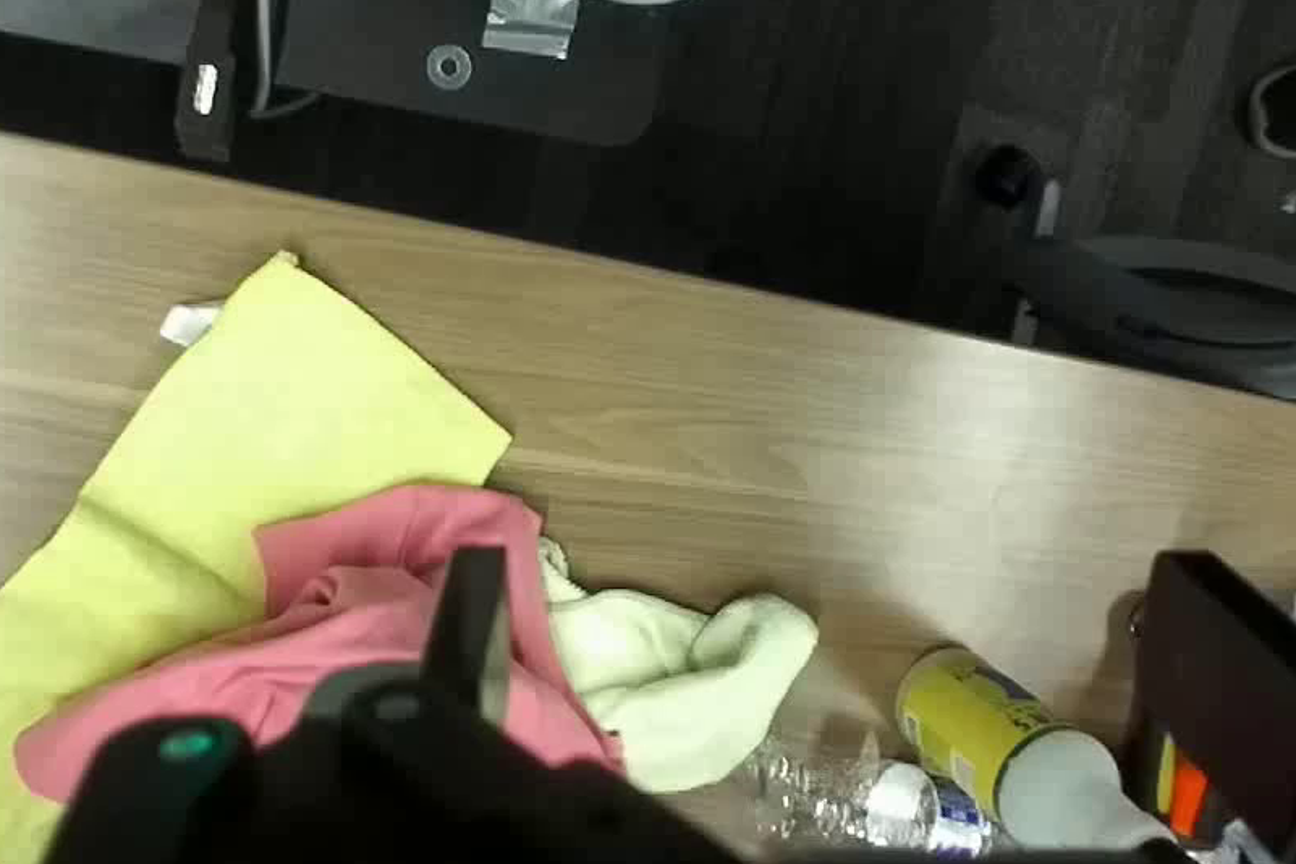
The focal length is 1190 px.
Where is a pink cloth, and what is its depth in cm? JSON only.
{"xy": [351, 560], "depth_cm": 59.5}
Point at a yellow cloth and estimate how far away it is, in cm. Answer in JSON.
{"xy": [295, 418], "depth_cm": 58.6}
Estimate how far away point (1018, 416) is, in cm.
70.6
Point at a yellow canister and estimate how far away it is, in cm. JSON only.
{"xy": [969, 717], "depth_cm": 67.4}
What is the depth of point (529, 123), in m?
0.54
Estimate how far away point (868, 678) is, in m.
0.72
